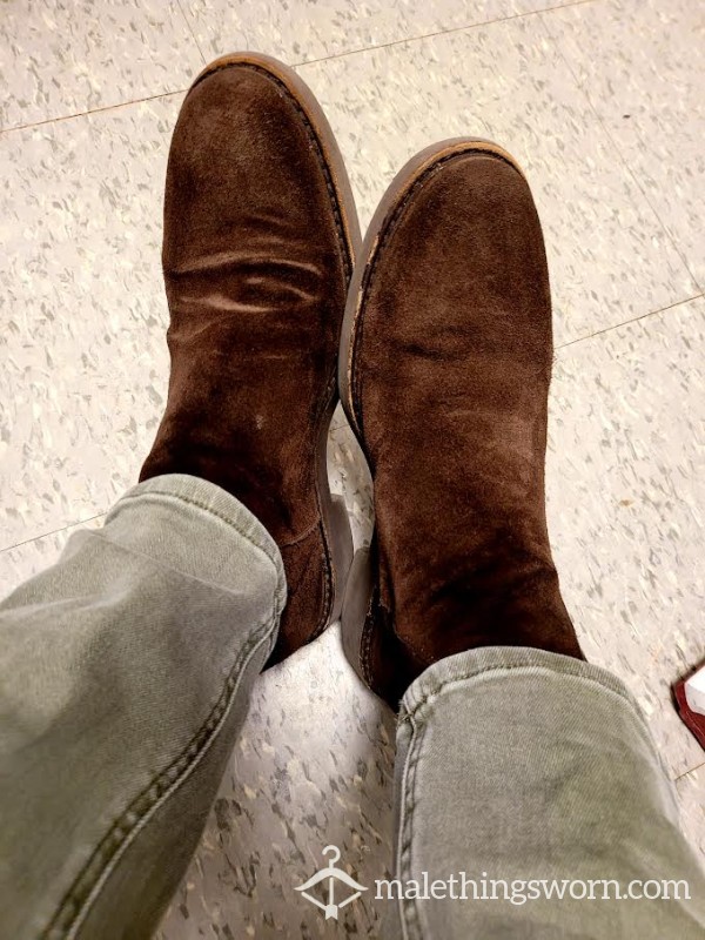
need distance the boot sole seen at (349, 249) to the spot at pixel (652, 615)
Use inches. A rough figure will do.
Straight line: 10 inches.

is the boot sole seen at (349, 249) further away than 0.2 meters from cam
yes

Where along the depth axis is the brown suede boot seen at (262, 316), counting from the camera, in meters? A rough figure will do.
0.46 meters, roughly.

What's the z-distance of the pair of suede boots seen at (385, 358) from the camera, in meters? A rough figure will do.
Estimated at 0.46 meters.

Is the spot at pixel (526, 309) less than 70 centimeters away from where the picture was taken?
yes

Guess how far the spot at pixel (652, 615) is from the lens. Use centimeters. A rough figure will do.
The camera is 51 centimeters from the spot at pixel (652, 615).

